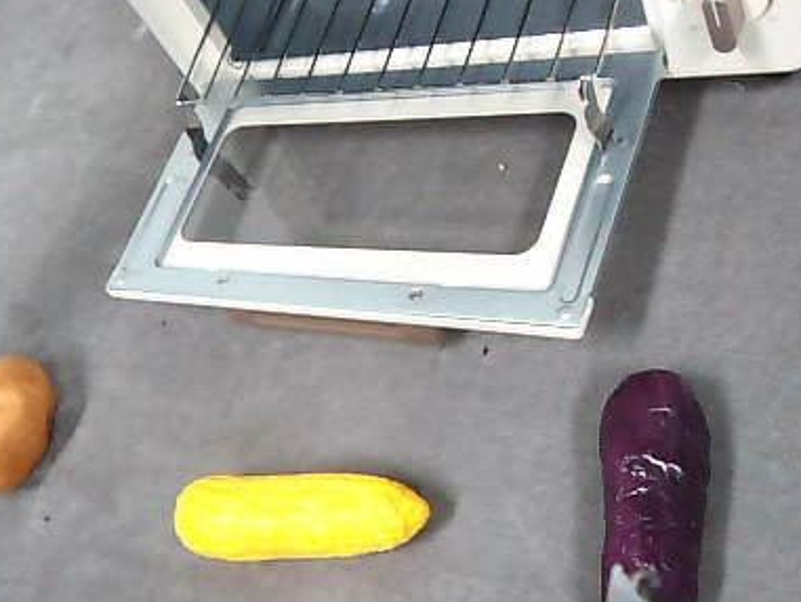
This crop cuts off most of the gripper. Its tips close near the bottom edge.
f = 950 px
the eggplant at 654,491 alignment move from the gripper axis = right: 14.5 cm, then down: 9.4 cm
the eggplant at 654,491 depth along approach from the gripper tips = 22.9 cm
